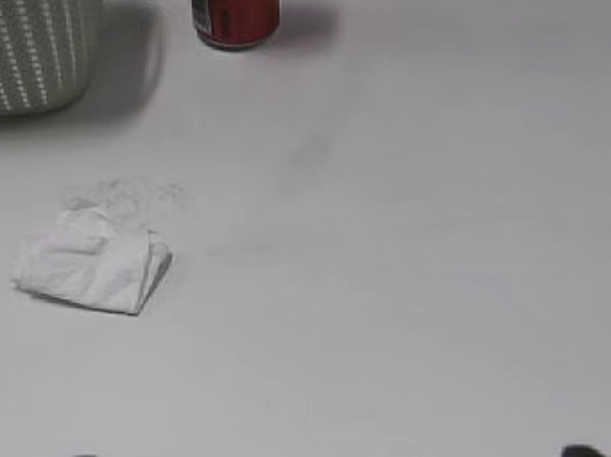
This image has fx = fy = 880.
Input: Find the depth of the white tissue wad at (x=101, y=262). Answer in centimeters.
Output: around 42.5 cm
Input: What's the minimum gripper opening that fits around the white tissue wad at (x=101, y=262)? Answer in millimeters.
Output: around 65 mm
